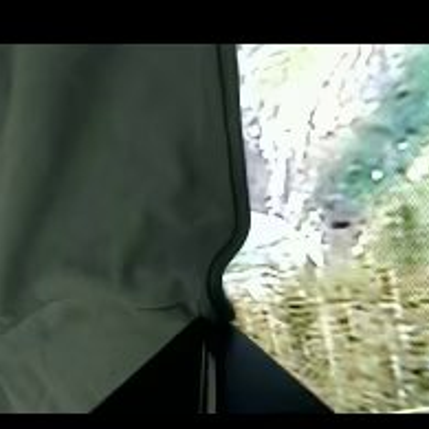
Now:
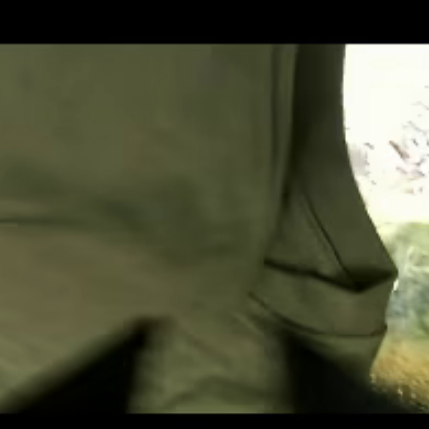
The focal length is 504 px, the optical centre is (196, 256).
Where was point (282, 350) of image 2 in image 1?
on the gripper
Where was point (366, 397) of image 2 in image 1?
on the gripper
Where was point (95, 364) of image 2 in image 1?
on the gripper
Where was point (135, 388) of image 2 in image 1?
on the gripper
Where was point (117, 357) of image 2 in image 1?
on the gripper
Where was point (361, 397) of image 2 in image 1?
on the gripper
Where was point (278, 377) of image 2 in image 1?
on the gripper
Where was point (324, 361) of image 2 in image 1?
on the gripper
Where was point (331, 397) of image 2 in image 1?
on the gripper
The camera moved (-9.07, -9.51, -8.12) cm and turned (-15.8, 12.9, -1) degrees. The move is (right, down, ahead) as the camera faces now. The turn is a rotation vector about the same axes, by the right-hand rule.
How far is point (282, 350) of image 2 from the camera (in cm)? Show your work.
Match in image 1: it moves with the camera, so can't triangulate
Estimated depth: about 14.2 cm
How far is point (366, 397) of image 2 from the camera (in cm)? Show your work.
Match in image 1: it moves with the camera, so can't triangulate
Estimated depth: about 11.4 cm
